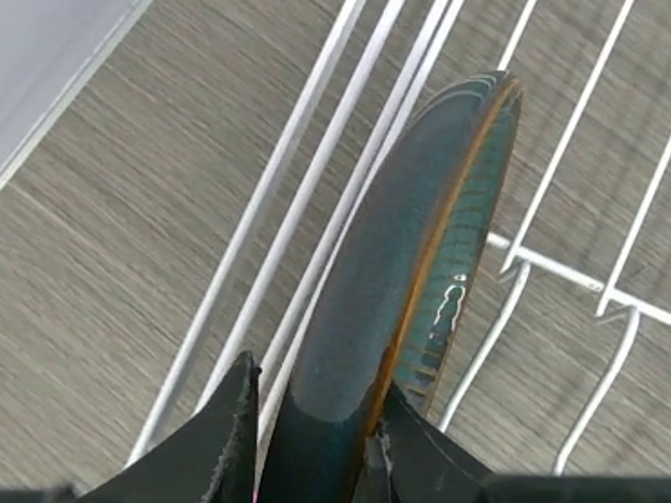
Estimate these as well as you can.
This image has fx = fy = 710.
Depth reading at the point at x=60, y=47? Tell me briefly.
Somewhere near 26.5 cm.

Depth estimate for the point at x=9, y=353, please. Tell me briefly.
Close to 25.4 cm.

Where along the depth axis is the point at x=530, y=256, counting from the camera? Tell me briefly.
I'd estimate 25.2 cm.

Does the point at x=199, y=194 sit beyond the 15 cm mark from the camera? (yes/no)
Yes.

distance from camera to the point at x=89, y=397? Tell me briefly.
About 25.2 cm from the camera.

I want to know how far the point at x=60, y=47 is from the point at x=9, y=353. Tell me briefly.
approx 11.4 cm

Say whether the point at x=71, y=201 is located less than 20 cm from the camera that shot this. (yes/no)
No.

